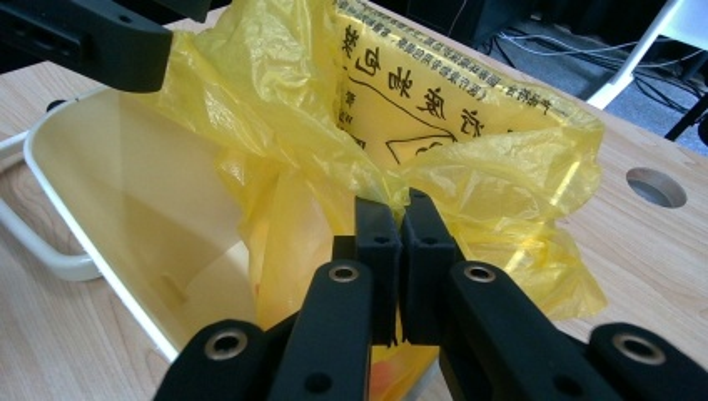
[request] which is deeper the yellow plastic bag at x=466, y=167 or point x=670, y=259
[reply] point x=670, y=259
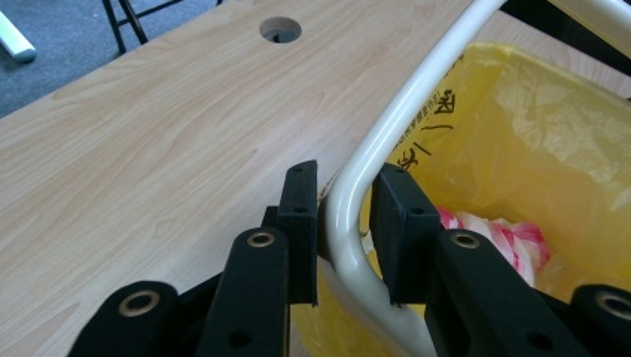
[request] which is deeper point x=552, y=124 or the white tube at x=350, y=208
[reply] point x=552, y=124
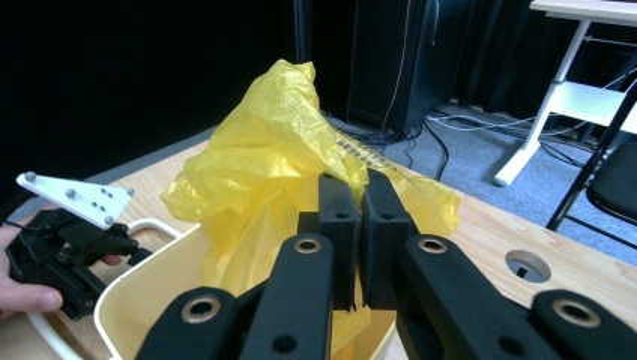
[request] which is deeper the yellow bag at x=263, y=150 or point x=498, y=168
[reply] point x=498, y=168
